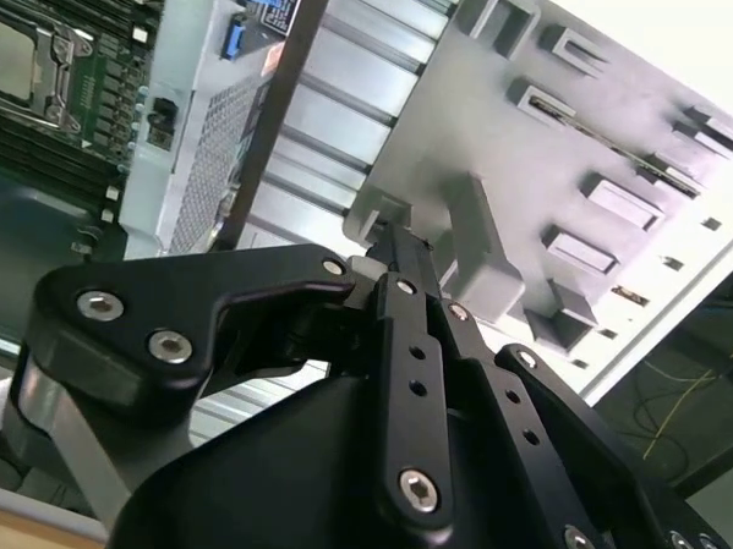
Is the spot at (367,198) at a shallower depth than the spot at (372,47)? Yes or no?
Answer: No.
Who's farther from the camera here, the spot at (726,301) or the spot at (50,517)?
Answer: spot at (726,301)
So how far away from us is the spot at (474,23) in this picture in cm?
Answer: 27.7
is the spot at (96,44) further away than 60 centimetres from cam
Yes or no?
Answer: No.
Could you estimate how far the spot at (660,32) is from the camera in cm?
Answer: 30.4
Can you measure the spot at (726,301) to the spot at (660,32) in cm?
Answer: 116.7
